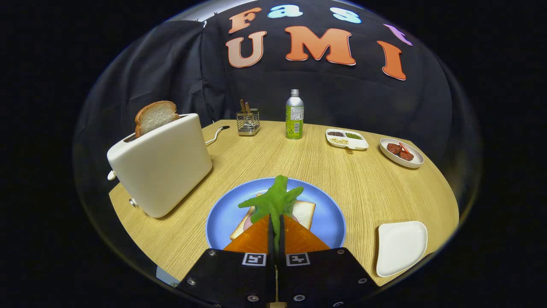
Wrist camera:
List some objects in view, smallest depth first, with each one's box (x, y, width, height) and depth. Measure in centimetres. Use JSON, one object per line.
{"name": "blue plate", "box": [206, 178, 140, 72], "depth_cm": 18.4}
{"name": "toasted bread slice", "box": [230, 200, 86, 40], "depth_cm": 19.8}
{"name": "red-brown food piece", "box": [387, 143, 15, 12], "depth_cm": 37.6}
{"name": "white divided tray", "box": [326, 129, 43, 21], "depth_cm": 44.0}
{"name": "green bottle", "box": [285, 89, 19, 50], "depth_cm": 44.2}
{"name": "metal wire basket", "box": [236, 108, 24, 28], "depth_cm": 52.8}

